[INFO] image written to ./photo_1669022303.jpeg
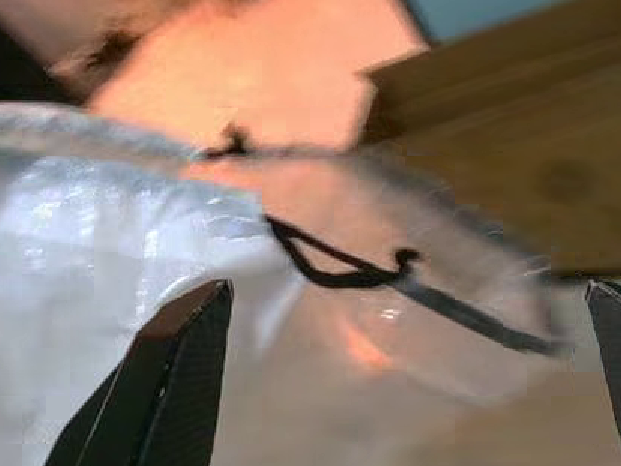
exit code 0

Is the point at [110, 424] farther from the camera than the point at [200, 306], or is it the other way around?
For the point at [110, 424] versus the point at [200, 306], the deeper object is the point at [200, 306].
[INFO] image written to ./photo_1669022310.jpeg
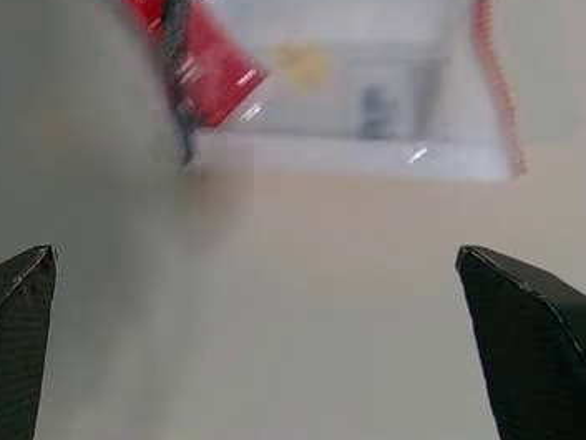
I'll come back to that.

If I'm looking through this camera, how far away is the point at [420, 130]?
The point at [420, 130] has a depth from the camera of 22.3 cm.
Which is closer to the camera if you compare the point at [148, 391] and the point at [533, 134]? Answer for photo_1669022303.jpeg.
Out of the point at [148, 391] and the point at [533, 134], closest to the camera is the point at [148, 391].
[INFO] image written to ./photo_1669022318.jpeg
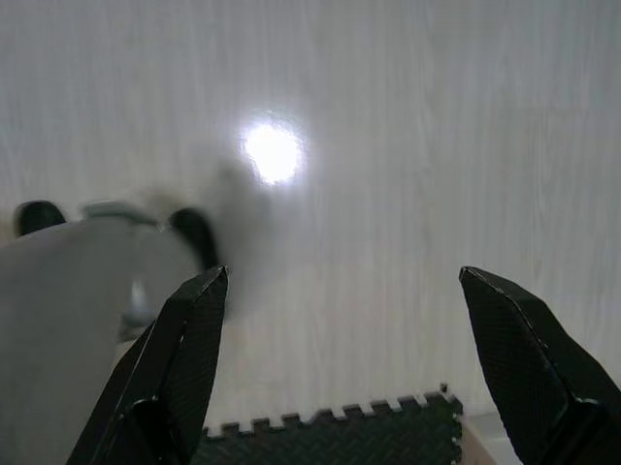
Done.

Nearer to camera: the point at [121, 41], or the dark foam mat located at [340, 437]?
Comparing how far the point at [121, 41] and the dark foam mat located at [340, 437] are from the camera, the nearer is the point at [121, 41].
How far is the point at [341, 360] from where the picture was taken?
The point at [341, 360] sits 66.5 cm from the camera.
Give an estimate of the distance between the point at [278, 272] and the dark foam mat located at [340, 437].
The Euclidean distance from the point at [278, 272] to the dark foam mat located at [340, 437] measures 33.1 cm.
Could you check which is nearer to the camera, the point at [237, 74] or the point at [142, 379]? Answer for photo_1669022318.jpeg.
Between the point at [237, 74] and the point at [142, 379], the one closer to the camera is the point at [142, 379].
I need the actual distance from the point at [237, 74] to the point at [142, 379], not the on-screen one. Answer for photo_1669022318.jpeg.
The real-world distance between the point at [237, 74] and the point at [142, 379] is approximately 57.2 cm.
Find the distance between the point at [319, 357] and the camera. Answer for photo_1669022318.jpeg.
The point at [319, 357] is at a depth of 66.1 cm.
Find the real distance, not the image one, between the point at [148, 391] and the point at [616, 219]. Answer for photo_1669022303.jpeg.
The vector from the point at [148, 391] to the point at [616, 219] has a length of 88.9 cm.
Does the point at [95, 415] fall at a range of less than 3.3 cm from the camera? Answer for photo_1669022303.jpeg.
no
